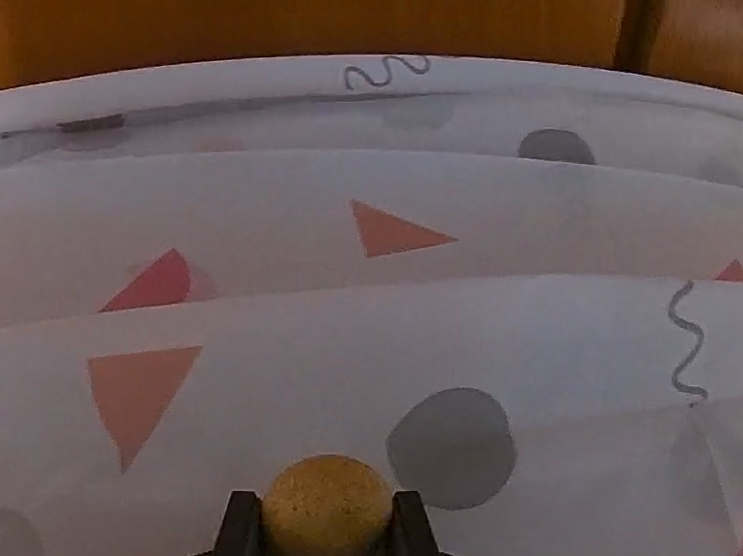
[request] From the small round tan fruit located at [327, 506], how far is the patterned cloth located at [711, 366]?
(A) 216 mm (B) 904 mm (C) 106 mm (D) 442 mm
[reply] (C)
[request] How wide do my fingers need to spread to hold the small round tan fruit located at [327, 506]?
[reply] 24 mm
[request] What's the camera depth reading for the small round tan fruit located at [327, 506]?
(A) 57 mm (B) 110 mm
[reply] (B)
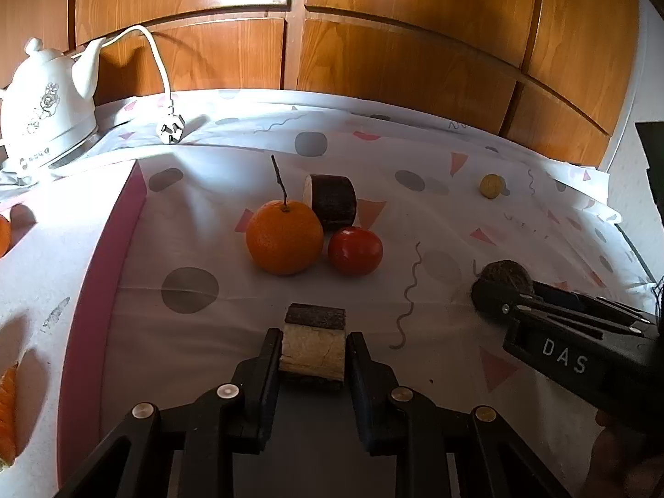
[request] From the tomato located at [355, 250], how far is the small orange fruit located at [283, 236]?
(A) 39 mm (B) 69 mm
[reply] (A)
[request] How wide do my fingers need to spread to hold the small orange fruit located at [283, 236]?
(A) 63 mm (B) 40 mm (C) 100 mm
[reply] (B)
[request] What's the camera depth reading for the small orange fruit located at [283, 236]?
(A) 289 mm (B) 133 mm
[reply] (B)
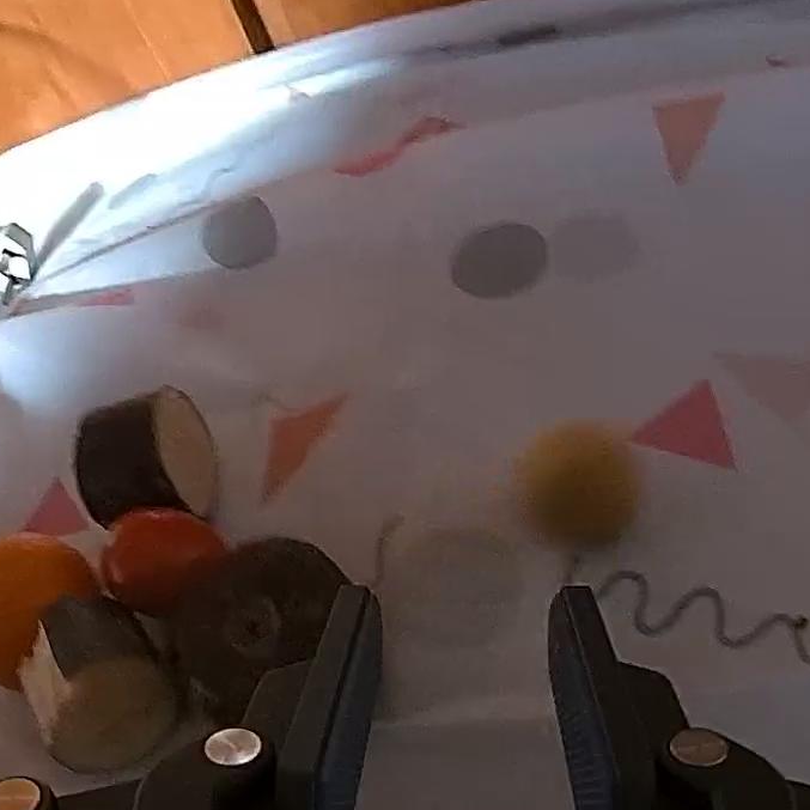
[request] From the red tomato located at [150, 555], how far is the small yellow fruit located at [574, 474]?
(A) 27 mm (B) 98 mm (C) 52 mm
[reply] (B)
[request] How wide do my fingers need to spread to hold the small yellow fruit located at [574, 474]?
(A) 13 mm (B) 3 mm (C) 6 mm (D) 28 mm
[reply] (D)
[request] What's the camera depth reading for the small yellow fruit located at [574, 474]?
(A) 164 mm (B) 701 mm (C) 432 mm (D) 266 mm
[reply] (A)
